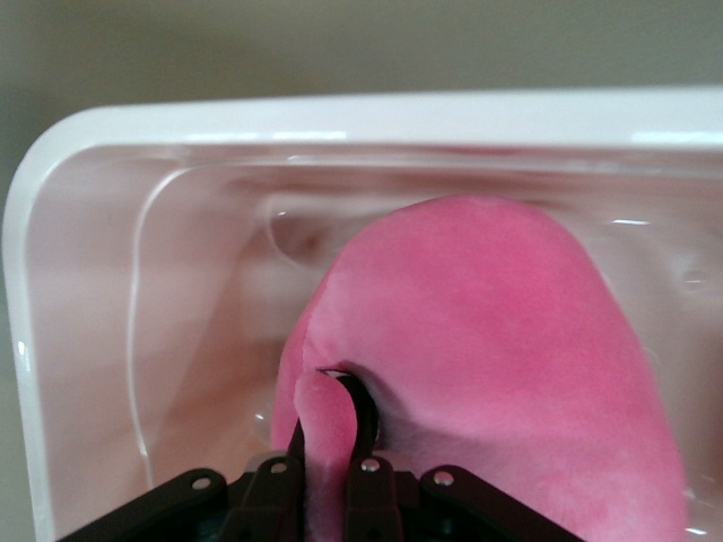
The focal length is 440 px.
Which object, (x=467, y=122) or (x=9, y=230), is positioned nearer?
(x=467, y=122)

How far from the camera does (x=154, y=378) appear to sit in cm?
22.8

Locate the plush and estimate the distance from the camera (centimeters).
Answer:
[329,439], 12.5 centimeters

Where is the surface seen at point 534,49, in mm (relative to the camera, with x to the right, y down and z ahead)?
(86, -113, 219)

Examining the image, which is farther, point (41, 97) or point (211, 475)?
point (41, 97)

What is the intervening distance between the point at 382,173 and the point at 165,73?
171mm

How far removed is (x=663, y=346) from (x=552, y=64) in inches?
6.14

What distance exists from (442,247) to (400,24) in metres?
0.135

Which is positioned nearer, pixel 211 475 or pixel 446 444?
pixel 211 475

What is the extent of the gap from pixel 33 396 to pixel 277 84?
20.7cm

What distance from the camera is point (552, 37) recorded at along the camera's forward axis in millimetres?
215

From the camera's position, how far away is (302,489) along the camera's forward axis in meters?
0.117

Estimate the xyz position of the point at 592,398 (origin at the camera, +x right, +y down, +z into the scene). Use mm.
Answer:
(89, 49, 169)

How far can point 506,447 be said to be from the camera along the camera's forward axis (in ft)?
0.547

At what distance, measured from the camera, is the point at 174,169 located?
0.187 metres

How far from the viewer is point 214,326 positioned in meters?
0.264

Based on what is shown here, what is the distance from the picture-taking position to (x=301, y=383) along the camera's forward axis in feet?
0.471

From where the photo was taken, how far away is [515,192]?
0.237 meters
